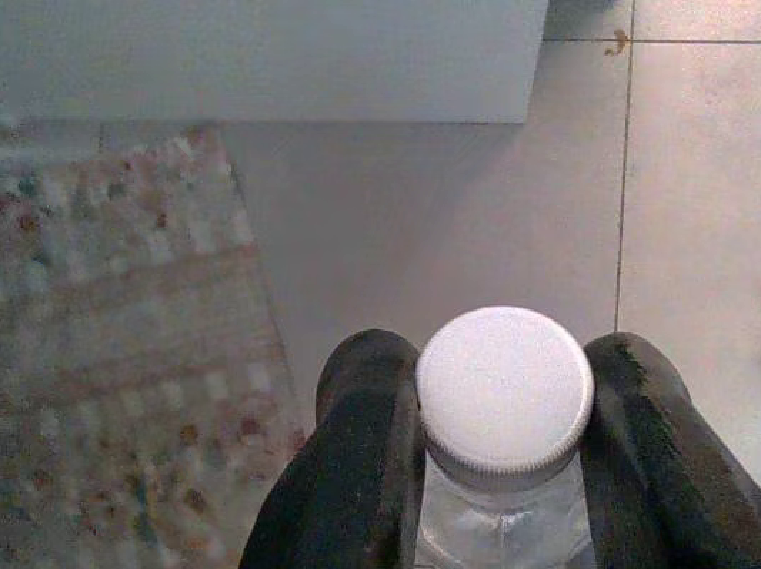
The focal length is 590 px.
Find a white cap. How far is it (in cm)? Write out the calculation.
Location: (503, 374)
Opposite edges: (492, 307), (522, 488)
Size in pixels = √((522 − 492)² + (488 − 307)²) = 183 px
Actual size ≈ 2.7 cm
Distance = focal length × actual size ÷ size in pixels = 590 × 2.7 ÷ 183 = 8.7 cm
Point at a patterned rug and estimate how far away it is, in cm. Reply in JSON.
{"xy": [147, 427], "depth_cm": 67.0}
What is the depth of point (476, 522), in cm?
10.9
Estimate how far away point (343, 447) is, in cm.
6.5
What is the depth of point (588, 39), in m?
0.600
